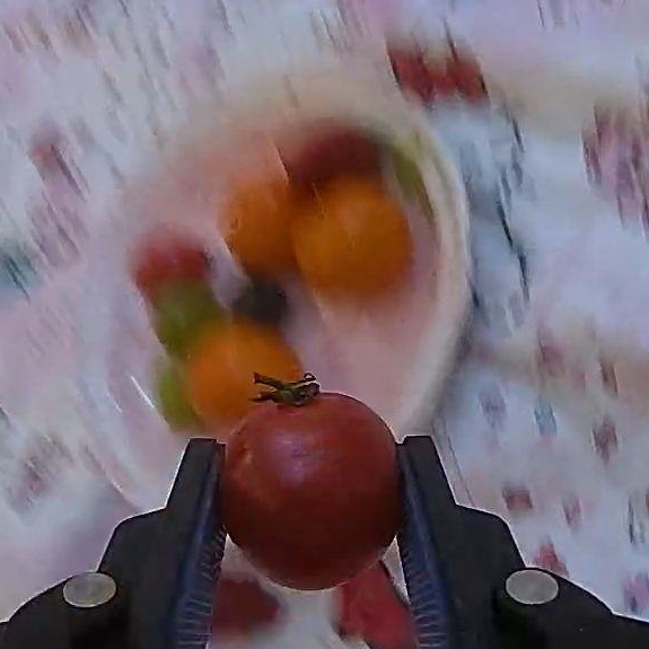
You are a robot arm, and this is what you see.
Is the small red tomato at pixel (310, 491) over 2 cm across? True or false? Answer: true
When the small red tomato at pixel (310, 491) is moved over to the plate at pixel (385, 353), does it end up farther from the camera or closer to it? Answer: farther
